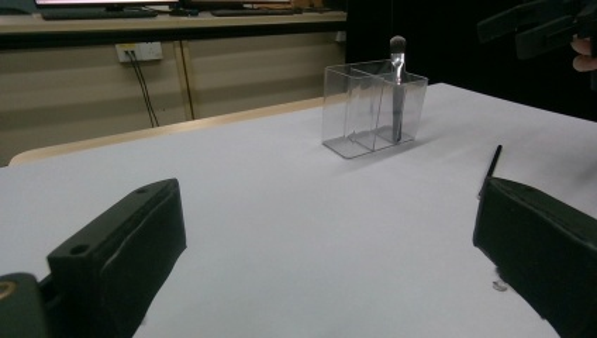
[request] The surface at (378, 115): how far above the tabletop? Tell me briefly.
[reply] It's 5.1 cm up.
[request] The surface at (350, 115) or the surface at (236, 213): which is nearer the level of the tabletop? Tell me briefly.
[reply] It's the surface at (236, 213).
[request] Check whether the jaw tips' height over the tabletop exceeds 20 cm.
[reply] No
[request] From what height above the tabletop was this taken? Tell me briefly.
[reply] The camera is at 17.7 cm.
